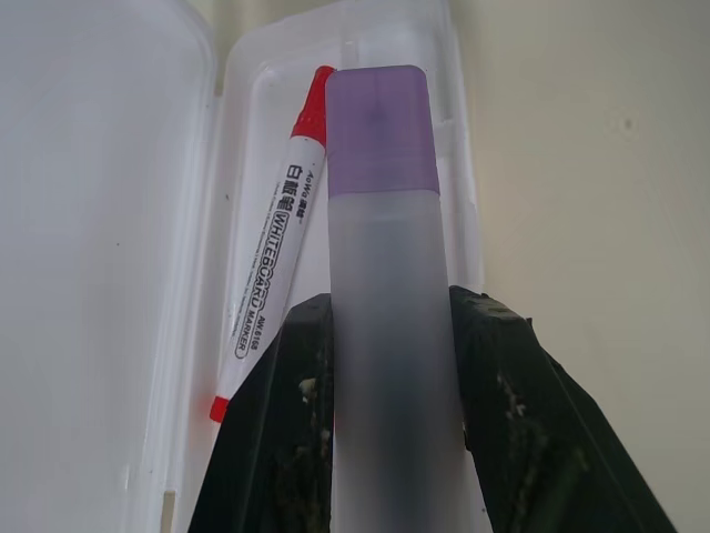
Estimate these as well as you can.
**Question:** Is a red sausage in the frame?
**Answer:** No.

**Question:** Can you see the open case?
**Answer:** Yes.

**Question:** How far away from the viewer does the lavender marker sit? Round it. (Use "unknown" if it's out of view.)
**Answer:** 3 inches.

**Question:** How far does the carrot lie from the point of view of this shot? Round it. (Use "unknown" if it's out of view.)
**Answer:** unknown

